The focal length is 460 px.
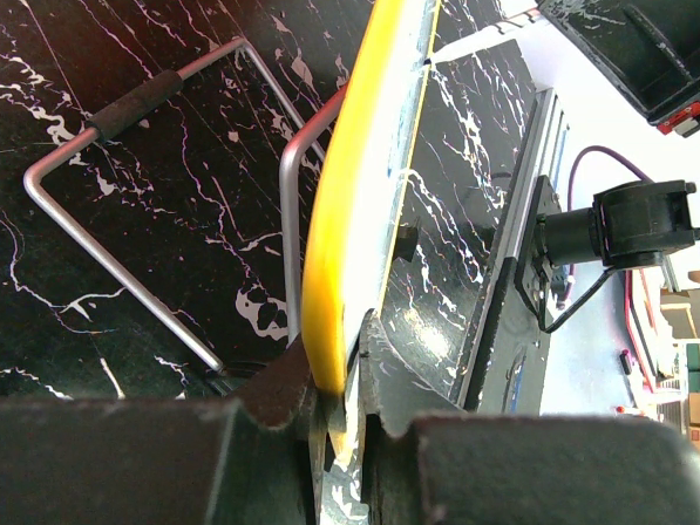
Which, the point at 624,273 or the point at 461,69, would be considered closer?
the point at 461,69

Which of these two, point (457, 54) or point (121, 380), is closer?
point (121, 380)

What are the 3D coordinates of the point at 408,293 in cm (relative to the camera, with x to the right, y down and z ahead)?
(4.4, 2.3, 34.5)

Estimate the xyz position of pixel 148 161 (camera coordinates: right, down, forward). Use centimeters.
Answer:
(-9.2, -4.6, 20.7)

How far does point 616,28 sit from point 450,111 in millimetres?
231

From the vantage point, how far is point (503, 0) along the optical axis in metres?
0.612

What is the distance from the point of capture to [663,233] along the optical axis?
44.6 cm

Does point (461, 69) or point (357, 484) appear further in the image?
point (461, 69)

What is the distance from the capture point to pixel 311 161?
0.936ft

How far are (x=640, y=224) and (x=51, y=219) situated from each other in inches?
19.53

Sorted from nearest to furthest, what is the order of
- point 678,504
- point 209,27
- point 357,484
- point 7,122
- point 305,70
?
point 678,504 < point 7,122 < point 209,27 < point 357,484 < point 305,70

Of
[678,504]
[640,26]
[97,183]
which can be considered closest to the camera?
[678,504]

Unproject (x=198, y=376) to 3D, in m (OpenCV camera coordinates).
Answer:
(-0.070, 0.053, 0.208)

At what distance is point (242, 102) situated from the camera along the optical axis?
0.252 meters

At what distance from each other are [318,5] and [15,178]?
0.233 m

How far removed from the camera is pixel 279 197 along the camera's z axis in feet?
0.861

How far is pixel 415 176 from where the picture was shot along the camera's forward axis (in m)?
0.377

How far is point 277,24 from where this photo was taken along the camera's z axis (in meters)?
0.282

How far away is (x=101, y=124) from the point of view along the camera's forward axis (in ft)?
0.623

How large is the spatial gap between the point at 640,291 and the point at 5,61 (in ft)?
3.367

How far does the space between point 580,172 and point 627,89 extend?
1.996ft

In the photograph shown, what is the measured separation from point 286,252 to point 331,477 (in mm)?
131

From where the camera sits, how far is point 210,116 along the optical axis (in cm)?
23.6
